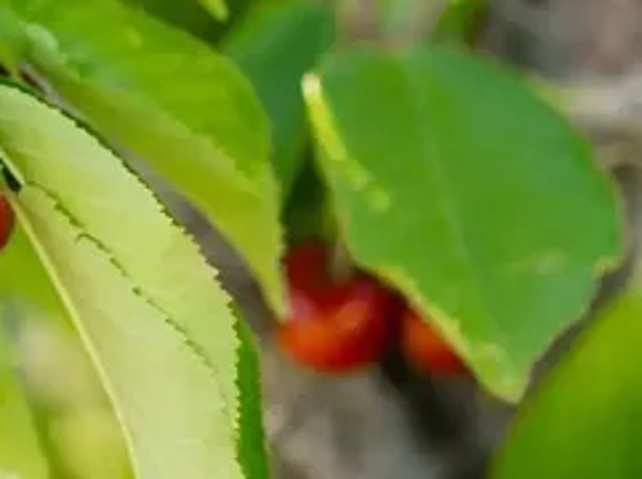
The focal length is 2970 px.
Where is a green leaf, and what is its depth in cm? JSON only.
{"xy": [134, 336], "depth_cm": 44.3}
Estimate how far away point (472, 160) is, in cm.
59.3
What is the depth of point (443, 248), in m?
0.570
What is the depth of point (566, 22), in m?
0.680
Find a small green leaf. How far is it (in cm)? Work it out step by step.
Position in the image: (467, 200)
Endpoints: (347, 51), (568, 325)
Size in the image = sqrt((568 - 347)^2 + (325 - 51)^2) = 352 px
Real size: about 6.9 cm
Depth = focal length * real size / size in the image = 2970 * 6.9 / 352 = 58.2 cm
